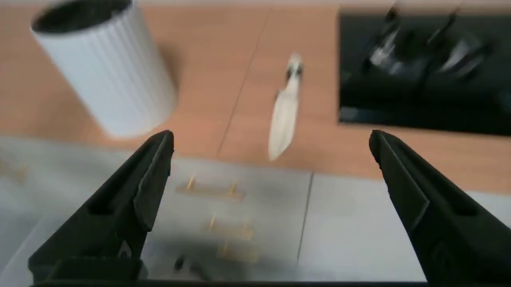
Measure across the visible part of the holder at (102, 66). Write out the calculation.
Actual size ~ 14.7 cm
Endpoints: (73, 88), (149, 32)
Size in the image = sqrt((149 - 73)**2 + (88 - 32)**2) = 94 px
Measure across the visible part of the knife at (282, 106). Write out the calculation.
Actual size ~ 4.7 cm
Endpoints: (274, 105), (298, 109)
Size in the image = sqrt((298 - 274)**2 + (109 - 105)**2) = 24 px
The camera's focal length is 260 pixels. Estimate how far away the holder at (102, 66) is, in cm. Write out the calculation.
Distance from the camera = focal length * actual size / size in the image = 260 * 14.7 / 94 = 40.7 cm
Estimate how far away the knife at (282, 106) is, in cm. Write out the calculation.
Distance from the camera = focal length * actual size / size in the image = 260 * 4.7 / 24 = 50.9 cm
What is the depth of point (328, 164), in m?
0.442
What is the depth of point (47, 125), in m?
0.542
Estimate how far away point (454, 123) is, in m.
0.476
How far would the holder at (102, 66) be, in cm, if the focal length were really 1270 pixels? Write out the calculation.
Distance from the camera = focal length * actual size / size in the image = 1270 * 14.7 / 94 = 198.6 cm
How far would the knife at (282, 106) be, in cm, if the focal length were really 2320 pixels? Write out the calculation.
Distance from the camera = focal length * actual size / size in the image = 2320 * 4.7 / 24 = 454.3 cm
